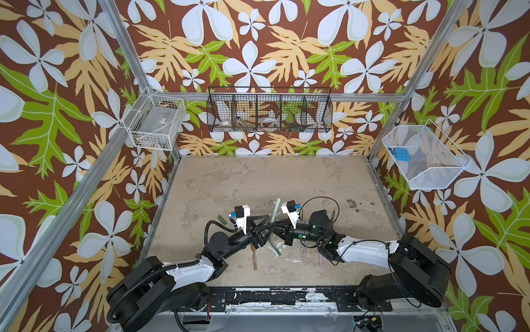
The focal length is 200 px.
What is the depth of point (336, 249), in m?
0.62
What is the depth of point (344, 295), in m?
0.76
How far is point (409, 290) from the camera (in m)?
0.47
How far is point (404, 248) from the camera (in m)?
0.49
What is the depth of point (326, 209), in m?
1.01
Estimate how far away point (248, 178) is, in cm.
113.8
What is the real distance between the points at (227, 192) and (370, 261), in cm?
72.7
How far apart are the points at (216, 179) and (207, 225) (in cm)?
52.3
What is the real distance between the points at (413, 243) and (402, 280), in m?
0.09
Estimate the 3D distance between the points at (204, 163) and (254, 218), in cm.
63.4
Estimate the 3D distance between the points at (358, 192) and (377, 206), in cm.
10.8
